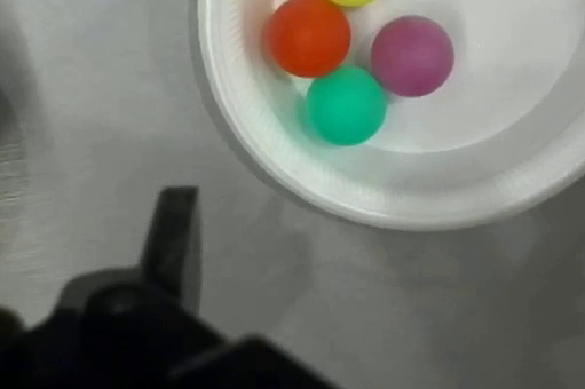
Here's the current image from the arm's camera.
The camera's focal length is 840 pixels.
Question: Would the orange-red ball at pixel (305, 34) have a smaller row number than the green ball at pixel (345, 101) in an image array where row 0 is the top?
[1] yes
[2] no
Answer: 1

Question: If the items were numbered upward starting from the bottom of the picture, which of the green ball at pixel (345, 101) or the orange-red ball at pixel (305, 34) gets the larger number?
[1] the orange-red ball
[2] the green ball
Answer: 1

